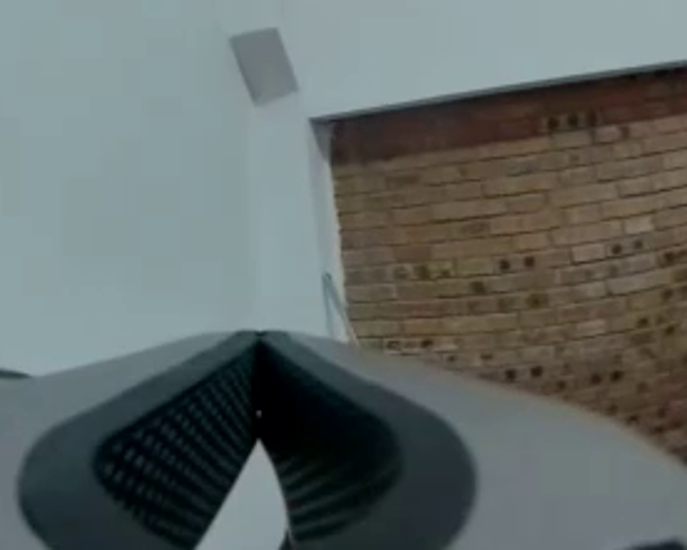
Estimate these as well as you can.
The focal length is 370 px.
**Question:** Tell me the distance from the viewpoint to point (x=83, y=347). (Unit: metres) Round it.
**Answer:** 0.47 metres

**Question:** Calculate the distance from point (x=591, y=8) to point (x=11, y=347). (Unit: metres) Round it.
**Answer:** 1.48 metres

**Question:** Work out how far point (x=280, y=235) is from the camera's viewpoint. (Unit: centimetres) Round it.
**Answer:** 108 centimetres

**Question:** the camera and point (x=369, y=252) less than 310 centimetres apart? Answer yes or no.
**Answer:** Yes

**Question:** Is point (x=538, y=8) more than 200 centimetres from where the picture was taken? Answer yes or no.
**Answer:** No

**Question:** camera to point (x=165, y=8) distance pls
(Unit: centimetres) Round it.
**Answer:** 57 centimetres

